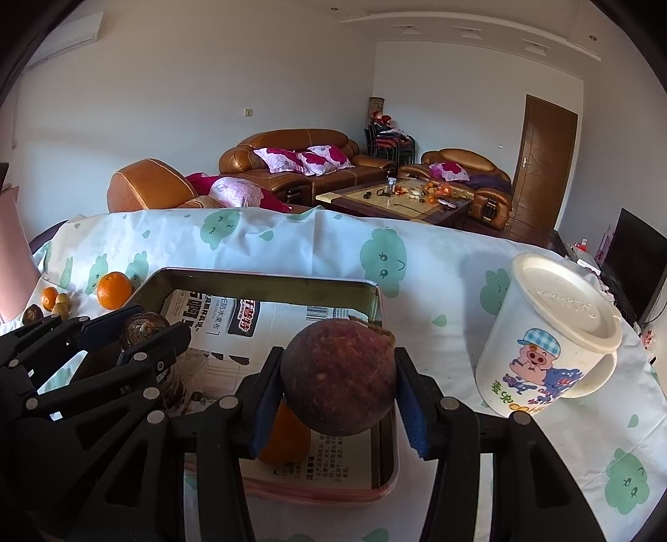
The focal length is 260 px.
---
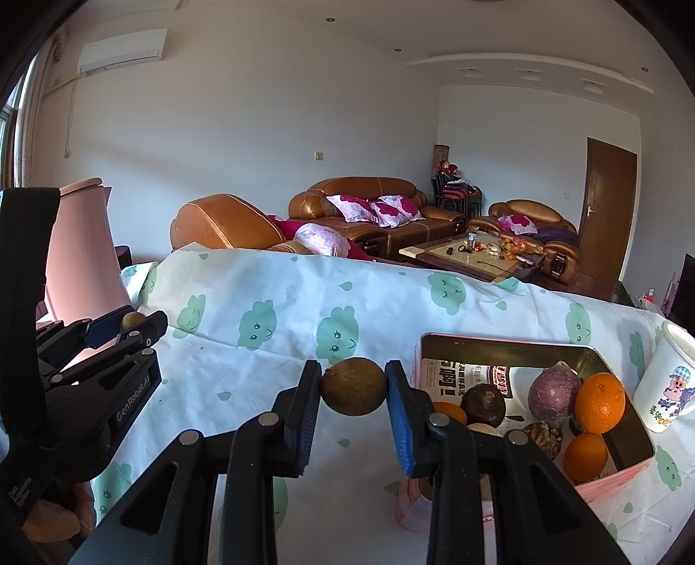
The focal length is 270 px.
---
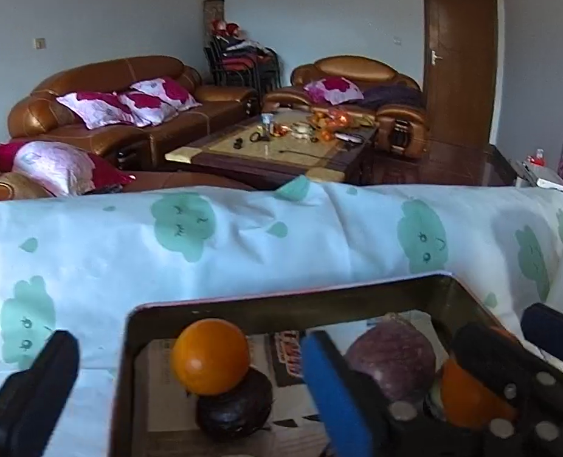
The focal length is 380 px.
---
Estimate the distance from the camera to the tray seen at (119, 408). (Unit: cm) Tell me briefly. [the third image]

The tray seen at (119, 408) sits 12.8 centimetres from the camera.

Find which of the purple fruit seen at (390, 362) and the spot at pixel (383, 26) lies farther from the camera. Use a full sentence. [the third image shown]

Given the purple fruit seen at (390, 362) and the spot at pixel (383, 26), the farther one from the lens is the spot at pixel (383, 26).

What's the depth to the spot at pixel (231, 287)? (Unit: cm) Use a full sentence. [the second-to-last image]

From where the picture was taken, the spot at pixel (231, 287) is about 30.8 centimetres away.

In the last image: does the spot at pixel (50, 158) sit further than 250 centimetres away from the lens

no

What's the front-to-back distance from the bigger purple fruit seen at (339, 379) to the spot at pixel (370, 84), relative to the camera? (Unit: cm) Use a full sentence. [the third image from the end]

Measured from the camera, the spot at pixel (370, 84) sits behind the bigger purple fruit seen at (339, 379) by 336.1 centimetres.

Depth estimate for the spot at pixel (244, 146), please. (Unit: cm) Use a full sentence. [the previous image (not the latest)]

The spot at pixel (244, 146) is at a depth of 200.4 centimetres.

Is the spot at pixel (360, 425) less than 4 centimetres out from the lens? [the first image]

no

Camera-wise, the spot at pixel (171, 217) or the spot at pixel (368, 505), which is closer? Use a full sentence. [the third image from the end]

Between the spot at pixel (171, 217) and the spot at pixel (368, 505), the lens is nearest to the spot at pixel (368, 505).

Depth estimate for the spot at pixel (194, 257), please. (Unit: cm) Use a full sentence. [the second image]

The distance between the lens and the spot at pixel (194, 257) is 32.8 centimetres.

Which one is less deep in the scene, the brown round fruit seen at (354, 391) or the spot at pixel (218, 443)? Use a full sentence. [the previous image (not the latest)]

Of the brown round fruit seen at (354, 391) and the spot at pixel (218, 443), the one in front from the camera's view is the spot at pixel (218, 443).

